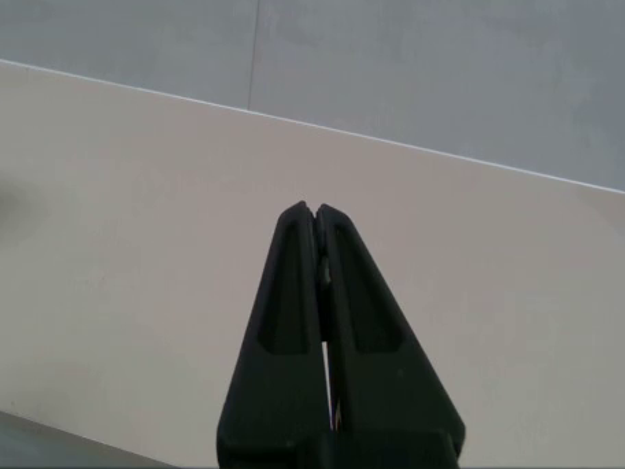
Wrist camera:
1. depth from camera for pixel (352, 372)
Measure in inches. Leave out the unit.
2.9
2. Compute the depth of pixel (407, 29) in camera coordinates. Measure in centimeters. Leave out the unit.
62.4
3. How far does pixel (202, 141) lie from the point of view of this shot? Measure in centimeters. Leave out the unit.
53.0
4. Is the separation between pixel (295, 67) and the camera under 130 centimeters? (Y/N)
Y
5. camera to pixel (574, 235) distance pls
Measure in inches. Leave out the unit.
18.7
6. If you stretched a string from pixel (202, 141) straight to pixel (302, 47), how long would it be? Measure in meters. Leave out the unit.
0.246
